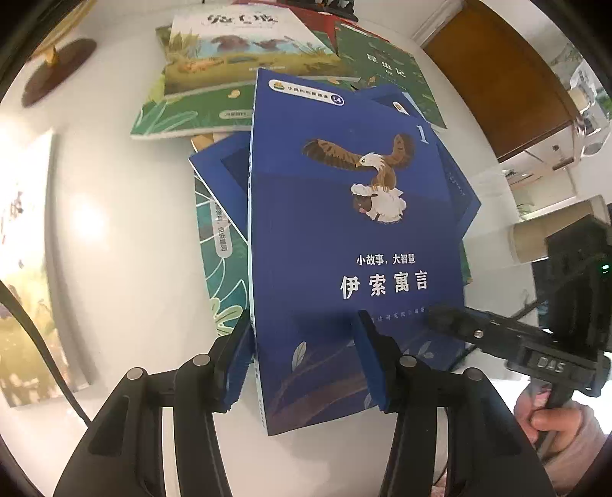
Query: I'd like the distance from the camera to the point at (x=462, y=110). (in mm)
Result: 306 millimetres
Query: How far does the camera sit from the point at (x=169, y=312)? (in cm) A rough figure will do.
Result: 12 centimetres
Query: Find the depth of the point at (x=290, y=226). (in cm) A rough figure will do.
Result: 11 centimetres
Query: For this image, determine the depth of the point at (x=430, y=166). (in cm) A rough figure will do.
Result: 16 centimetres
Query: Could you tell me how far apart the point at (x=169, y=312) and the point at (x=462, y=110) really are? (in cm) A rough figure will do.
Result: 52 centimetres
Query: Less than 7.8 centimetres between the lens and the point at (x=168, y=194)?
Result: No
